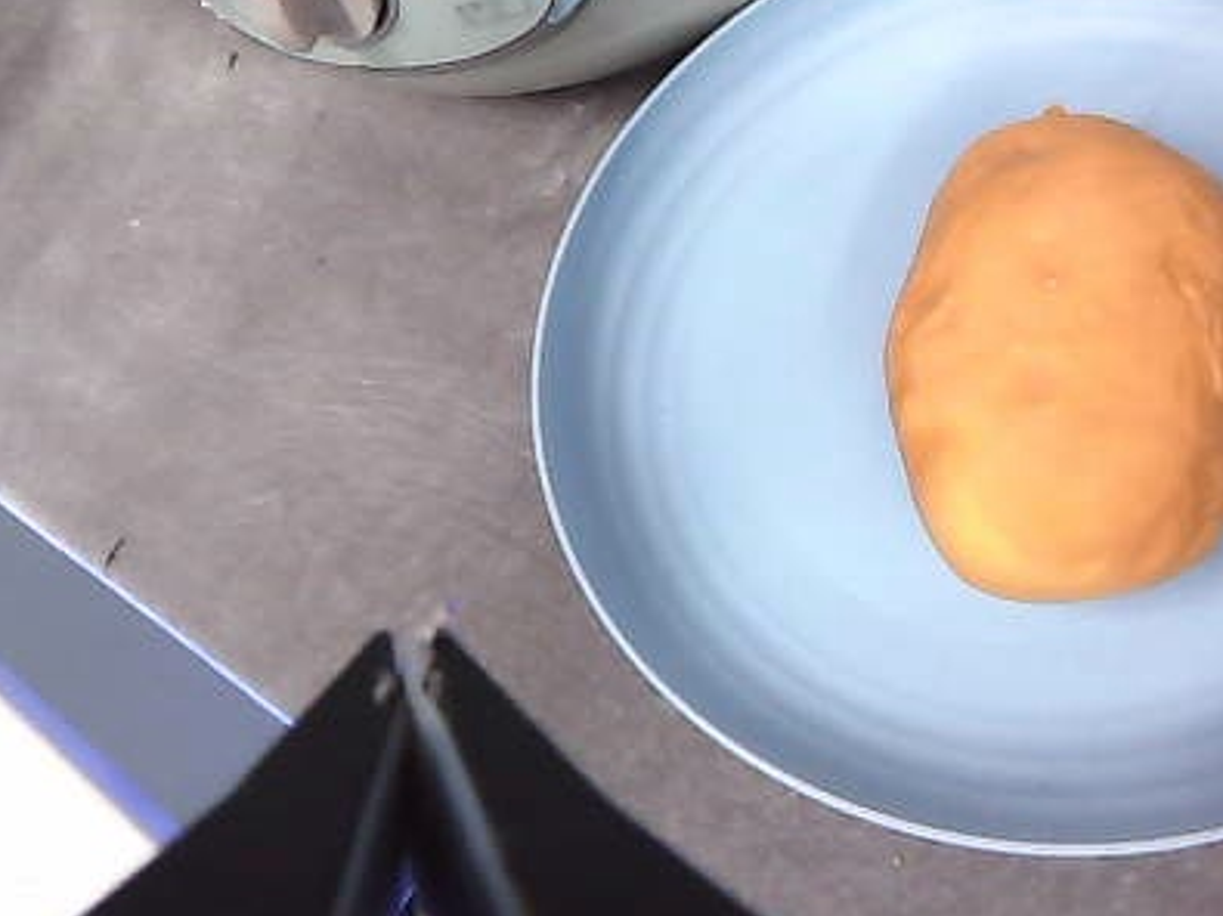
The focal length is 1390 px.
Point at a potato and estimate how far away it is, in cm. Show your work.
Location: (1079, 332)
Edge pixels: (1027, 597), (1122, 124)
Size in the image = sqrt((1122 - 1027)**2 + (597 - 124)**2) = 482 px
True size ~ 8.6 cm
Depth = focal length * true size / size in the image = 1390 * 8.6 / 482 = 24.8 cm
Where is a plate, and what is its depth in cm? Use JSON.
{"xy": [741, 533], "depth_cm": 30.3}
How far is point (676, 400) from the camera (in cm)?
32.0
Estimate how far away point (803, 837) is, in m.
0.280
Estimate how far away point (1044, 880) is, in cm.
25.8
